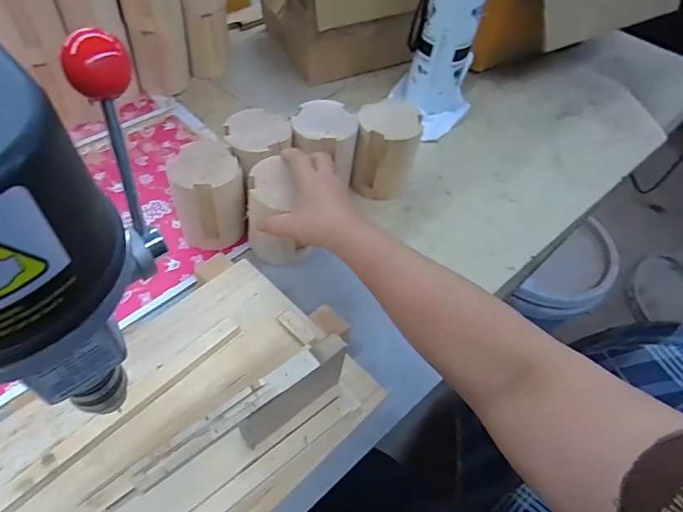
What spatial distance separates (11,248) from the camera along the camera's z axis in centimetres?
12.1

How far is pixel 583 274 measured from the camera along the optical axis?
38.88 inches

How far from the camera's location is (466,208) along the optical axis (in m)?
0.625

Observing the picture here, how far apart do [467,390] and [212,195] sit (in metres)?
0.310

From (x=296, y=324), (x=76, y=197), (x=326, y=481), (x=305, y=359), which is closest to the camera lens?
(x=76, y=197)

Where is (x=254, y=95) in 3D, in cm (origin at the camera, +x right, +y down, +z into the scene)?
(-13.8, -25.0, 72.5)

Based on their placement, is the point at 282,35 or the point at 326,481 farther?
the point at 282,35

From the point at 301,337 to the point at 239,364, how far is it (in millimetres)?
65

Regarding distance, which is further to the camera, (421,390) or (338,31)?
(338,31)

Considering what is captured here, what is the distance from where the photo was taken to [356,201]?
616mm

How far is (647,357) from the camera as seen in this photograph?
2.656 ft

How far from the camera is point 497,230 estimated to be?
607mm

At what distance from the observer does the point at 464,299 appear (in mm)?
347

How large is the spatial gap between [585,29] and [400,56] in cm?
26.5

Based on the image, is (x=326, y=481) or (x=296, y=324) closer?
(x=326, y=481)

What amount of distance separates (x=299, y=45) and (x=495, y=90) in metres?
0.319

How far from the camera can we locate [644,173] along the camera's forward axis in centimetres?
166.5

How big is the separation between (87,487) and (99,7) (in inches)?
22.15

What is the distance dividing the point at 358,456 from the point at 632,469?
0.805 ft

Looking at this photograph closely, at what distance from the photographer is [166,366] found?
1.346 ft

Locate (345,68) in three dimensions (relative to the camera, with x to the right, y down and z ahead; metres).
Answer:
(0.003, -0.288, 0.736)

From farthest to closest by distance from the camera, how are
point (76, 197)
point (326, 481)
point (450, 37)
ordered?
1. point (450, 37)
2. point (326, 481)
3. point (76, 197)

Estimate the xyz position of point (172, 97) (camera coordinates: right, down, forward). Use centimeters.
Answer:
(-26.4, -24.5, 70.5)
